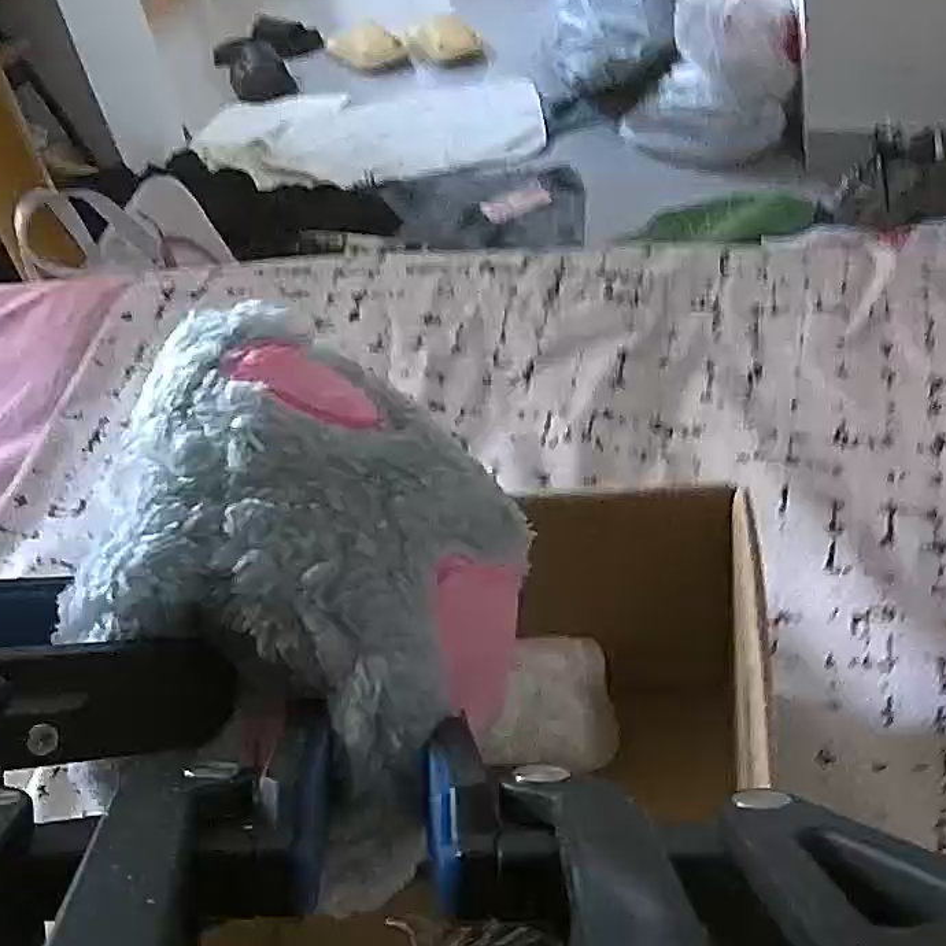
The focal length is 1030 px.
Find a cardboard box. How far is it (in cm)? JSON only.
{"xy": [660, 575], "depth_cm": 30.9}
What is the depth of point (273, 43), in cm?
207.2
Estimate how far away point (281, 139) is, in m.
1.775
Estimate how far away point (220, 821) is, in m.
0.098
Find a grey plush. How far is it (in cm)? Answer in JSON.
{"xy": [270, 532], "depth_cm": 13.6}
